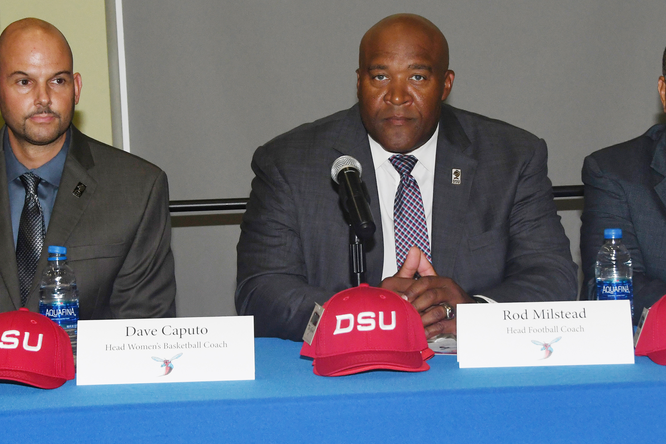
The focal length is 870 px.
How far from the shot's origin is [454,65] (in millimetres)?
3962

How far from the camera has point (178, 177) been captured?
156 inches

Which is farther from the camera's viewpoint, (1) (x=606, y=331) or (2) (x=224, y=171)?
(2) (x=224, y=171)

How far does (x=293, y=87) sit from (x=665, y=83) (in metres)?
1.83

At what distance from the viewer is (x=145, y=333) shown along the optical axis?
62.3 inches

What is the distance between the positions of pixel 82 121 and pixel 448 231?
6.69 feet

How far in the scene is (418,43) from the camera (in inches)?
97.5

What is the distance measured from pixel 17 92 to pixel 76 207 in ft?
1.24

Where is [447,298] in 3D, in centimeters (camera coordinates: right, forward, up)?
(26, 200, -18)

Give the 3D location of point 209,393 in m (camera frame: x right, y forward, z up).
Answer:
(-0.21, 1.47, -0.29)

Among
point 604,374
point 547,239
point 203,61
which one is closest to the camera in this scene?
point 604,374

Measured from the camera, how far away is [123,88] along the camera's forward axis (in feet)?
12.9

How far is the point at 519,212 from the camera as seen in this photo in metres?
2.55

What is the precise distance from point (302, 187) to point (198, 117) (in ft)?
4.99

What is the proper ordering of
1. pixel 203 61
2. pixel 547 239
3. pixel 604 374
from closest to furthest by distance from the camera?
1. pixel 604 374
2. pixel 547 239
3. pixel 203 61

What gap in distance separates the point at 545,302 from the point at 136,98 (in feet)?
8.94

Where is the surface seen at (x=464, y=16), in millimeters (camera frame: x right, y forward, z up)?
(595, 3934, 929)

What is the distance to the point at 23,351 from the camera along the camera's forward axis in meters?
1.54

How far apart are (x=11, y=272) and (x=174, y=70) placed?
5.72 feet

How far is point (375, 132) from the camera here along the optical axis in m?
2.56

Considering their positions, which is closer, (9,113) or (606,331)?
(606,331)

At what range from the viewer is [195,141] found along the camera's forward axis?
12.9ft

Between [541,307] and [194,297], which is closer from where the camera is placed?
[541,307]
